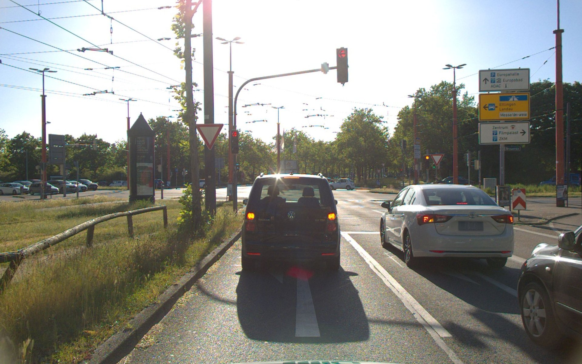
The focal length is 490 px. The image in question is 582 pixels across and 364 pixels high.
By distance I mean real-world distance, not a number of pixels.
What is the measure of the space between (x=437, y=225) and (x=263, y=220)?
293 centimetres

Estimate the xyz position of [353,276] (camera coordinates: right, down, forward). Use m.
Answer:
(0.94, 1.51, 7.92)

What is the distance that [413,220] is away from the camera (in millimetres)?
8829

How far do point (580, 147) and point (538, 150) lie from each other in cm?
493

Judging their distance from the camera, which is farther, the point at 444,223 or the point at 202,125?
the point at 202,125

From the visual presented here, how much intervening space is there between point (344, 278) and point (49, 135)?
5269 centimetres

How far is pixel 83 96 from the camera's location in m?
22.3

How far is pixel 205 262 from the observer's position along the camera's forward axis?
27.9 feet

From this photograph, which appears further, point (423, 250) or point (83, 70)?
point (83, 70)

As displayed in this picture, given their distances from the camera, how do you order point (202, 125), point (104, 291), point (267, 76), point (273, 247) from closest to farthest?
point (104, 291) → point (273, 247) → point (202, 125) → point (267, 76)

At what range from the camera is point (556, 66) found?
29568 millimetres

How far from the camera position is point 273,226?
8.06 metres

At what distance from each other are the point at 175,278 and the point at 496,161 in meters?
73.3

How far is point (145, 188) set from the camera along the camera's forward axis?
2985cm

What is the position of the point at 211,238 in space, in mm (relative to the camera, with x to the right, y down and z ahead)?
(-2018, 1359, 11687)

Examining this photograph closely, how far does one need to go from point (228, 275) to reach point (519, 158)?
220 ft

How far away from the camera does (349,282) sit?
737 cm

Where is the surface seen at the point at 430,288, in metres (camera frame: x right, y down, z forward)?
(1.98, 1.52, 7.17)

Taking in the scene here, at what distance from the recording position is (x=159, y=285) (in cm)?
643

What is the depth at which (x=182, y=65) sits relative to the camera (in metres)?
12.2

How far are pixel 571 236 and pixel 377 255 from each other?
6.15 m

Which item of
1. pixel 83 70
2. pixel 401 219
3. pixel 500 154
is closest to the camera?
pixel 401 219

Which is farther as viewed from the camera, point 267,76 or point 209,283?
point 267,76
